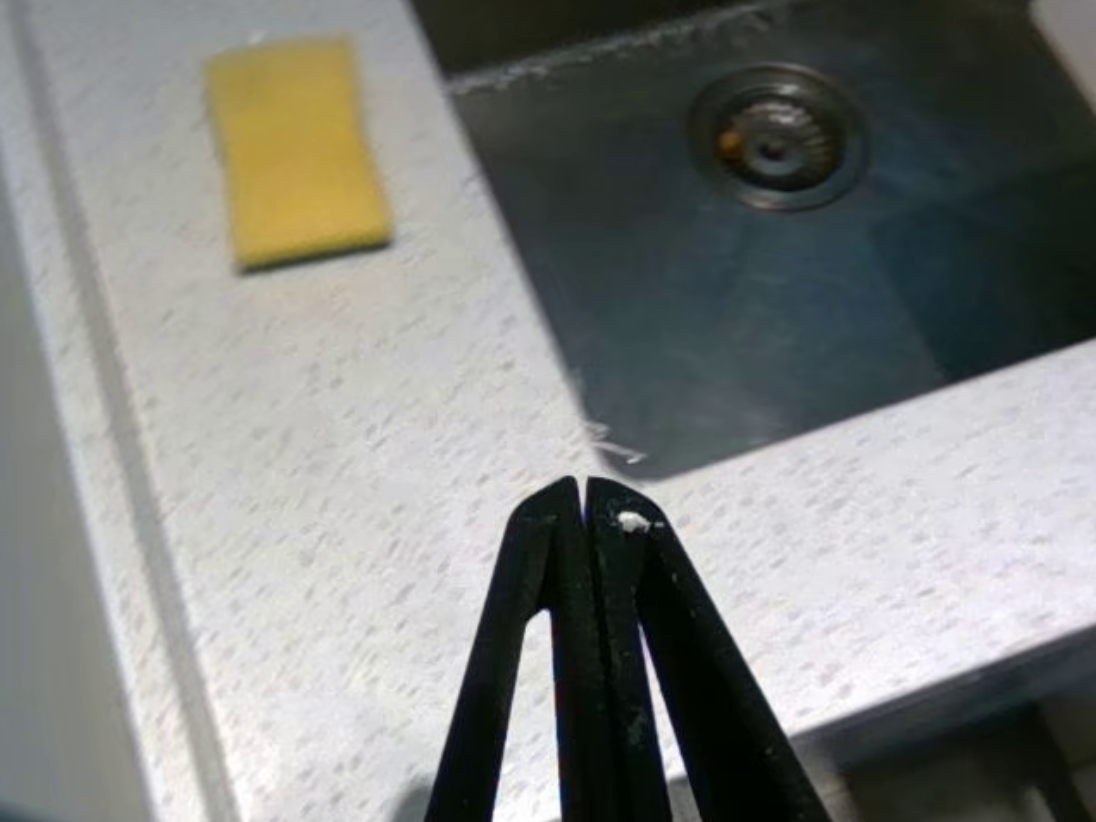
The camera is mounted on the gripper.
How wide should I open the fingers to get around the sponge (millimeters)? approximately 55 millimeters
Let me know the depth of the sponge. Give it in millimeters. approximately 431 millimeters
